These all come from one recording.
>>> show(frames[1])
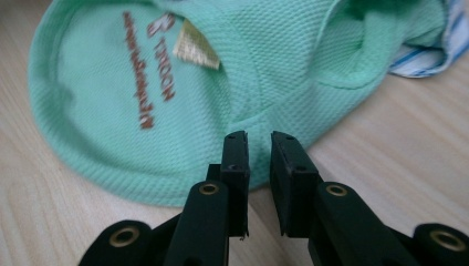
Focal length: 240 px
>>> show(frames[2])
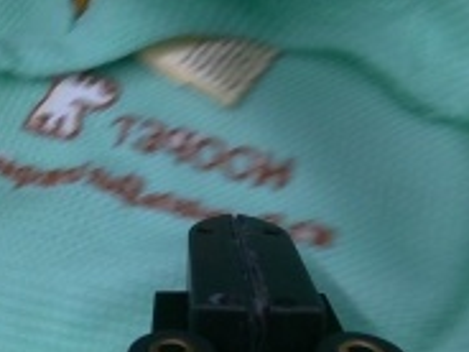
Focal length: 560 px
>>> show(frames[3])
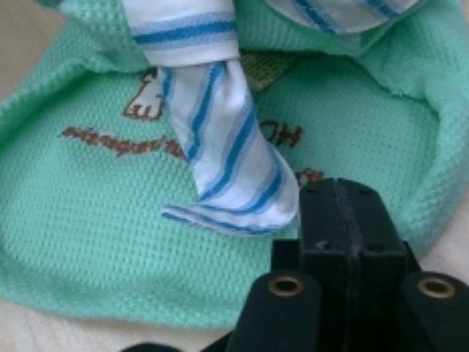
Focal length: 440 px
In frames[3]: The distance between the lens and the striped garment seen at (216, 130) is 0.12 meters.
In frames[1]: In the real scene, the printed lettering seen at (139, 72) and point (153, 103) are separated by 0.03 meters, point to point.
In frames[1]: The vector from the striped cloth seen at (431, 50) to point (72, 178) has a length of 0.21 meters.
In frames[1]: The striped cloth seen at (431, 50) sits 0.14 meters from the camera.
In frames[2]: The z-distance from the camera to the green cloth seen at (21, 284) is 0.10 meters.
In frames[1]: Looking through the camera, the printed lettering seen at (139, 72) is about 0.14 meters away.
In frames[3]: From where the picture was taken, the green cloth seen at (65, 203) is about 0.16 meters away.
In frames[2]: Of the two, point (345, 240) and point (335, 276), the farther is point (345, 240).
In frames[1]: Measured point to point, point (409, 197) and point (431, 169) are 0.02 meters apart.
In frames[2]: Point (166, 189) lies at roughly 0.13 meters from the camera.
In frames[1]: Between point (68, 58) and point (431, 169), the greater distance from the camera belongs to point (68, 58).
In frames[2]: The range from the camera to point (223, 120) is 0.14 meters.
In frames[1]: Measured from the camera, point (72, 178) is 0.12 meters away.
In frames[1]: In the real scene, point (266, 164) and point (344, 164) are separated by 0.05 meters, point to point.
